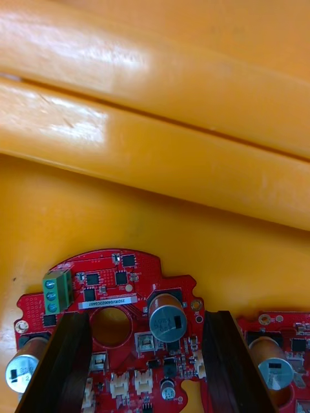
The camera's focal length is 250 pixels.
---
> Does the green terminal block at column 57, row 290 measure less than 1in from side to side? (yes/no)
Yes
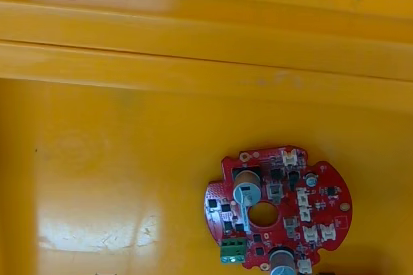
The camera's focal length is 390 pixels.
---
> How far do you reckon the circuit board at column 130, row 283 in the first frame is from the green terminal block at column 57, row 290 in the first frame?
Looks like 1.3in.
